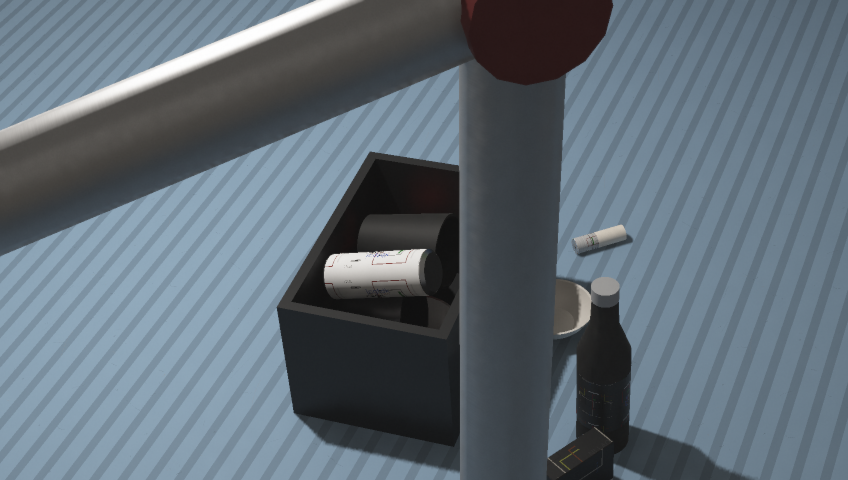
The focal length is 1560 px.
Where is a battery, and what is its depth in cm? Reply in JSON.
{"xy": [599, 239], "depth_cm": 203.2}
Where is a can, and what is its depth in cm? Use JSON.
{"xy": [382, 274], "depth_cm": 176.6}
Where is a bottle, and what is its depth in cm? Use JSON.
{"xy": [604, 368], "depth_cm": 167.7}
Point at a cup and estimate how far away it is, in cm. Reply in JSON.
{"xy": [414, 237], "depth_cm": 182.9}
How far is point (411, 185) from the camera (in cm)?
194.9
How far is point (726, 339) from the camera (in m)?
1.899
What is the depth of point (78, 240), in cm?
212.3
